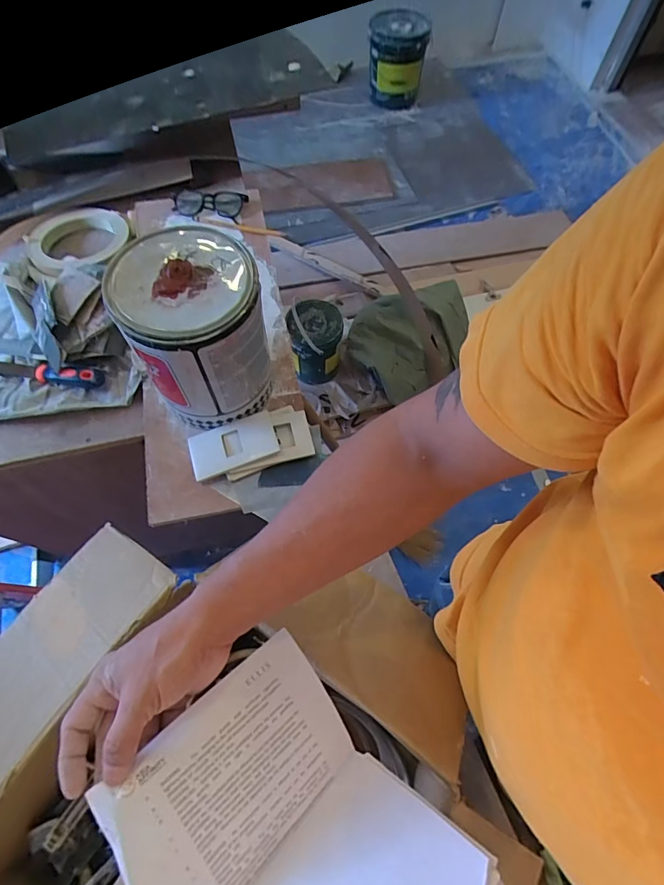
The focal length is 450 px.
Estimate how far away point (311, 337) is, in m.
1.280
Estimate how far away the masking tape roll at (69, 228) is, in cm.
77.4
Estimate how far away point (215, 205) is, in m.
0.784
